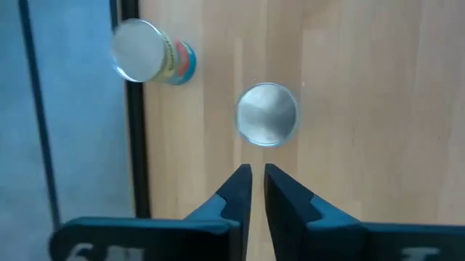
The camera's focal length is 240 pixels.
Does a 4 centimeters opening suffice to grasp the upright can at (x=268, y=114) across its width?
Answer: no
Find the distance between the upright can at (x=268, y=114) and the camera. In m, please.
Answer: That's 0.245 meters.
